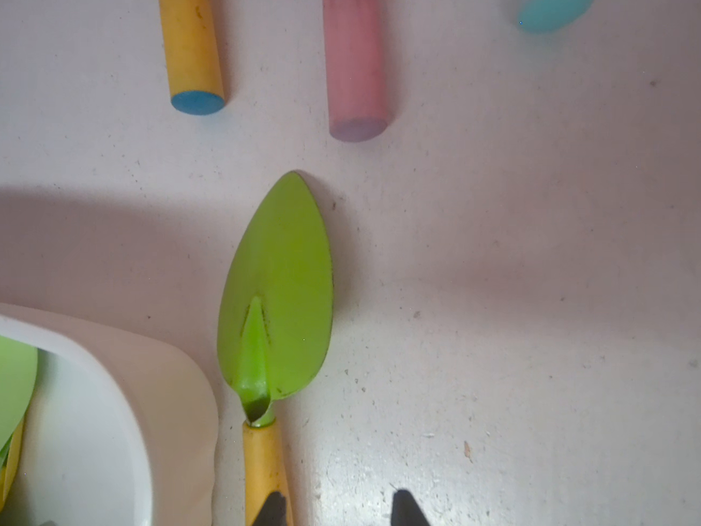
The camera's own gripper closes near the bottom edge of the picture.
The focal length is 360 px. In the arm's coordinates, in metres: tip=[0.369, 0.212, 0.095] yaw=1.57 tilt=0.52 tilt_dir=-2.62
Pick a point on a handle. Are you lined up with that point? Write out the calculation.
Handle: pixel (263, 440)
Going straight down, the gripper lands at: (385, 416)
Gap right in the image: about -0.051 m
Gap up in the image: about -0.007 m
Image right, in the arm's axes = (cos(yaw), sin(yaw)) = (cos(1.57), sin(1.57)) = (0.001, 1.000)
Image up, in the arm's axes = (-sin(yaw), cos(yaw)) = (-1.000, 0.001)
Move = gap right * image right + gap up * image up = -0.051 * (0.001, 1.000) + (-0.007) * (-1.000, 0.001) = (0.007, -0.051) m
New position = tip + move = (0.369, 0.212) + (0.007, -0.051) = (0.376, 0.161) m
Length of the move = sqrt(0.007^2 + (-0.051)^2) = 0.051 m
Lined up (within 0.02 m)? 0.051 >= 0.02, so no
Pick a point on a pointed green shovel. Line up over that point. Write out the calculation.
Pointed green shovel: pixel (277, 297)
Going straight down, the gripper lands at: (385, 416)
Gap right in the image: about -0.045 m
Gap up in the image: about 0.053 m
Image right, in the arm's axes = (cos(yaw), sin(yaw)) = (cos(1.57), sin(1.57)) = (0.001, 1.000)
Image up, in the arm's axes = (-sin(yaw), cos(yaw)) = (-1.000, 0.001)
Move = gap right * image right + gap up * image up = -0.045 * (0.001, 1.000) + 0.053 * (-1.000, 0.001) = (-0.053, -0.045) m
New position = tip + move = (0.369, 0.212) + (-0.053, -0.045) = (0.316, 0.167) m
Length of the move = sqrt((-0.053)^2 + (-0.045)^2) = 0.070 m
Lined up before moving (within 0.02 m)? 0.070 >= 0.02, so no
